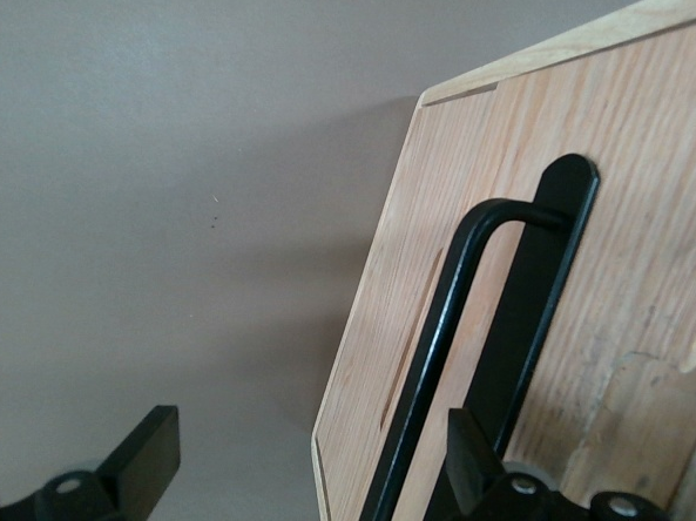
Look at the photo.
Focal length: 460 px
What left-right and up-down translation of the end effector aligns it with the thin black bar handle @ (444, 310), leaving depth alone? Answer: Right: 1.8 inches and up: 1.3 inches.
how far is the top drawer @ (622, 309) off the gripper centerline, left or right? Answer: Right: 3.4 inches.
